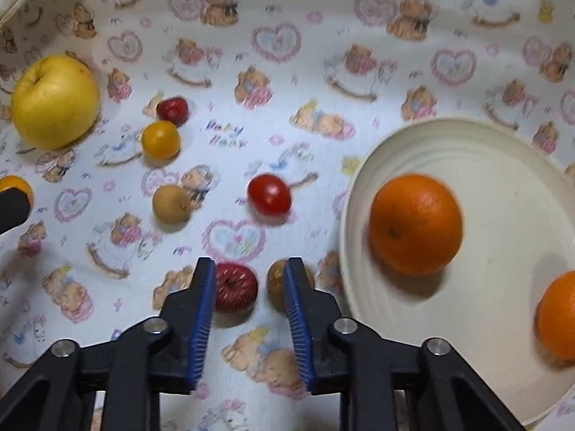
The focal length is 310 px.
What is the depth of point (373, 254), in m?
0.152
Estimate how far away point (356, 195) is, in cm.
15.8
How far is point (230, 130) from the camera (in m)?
0.233
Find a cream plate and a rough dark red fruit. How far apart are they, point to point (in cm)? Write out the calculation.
Cream plate: pixel (502, 159), depth ≈ 17.0 cm
Rough dark red fruit: pixel (235, 287), depth ≈ 13.9 cm
Offset across the image ≈ 20.1 cm
Depth offset = 17.0 - 13.9 = 3.1 cm
Total distance = √(offset across the image² + depth offset²) = √(20.1² + 3.1²) = 20.3 cm
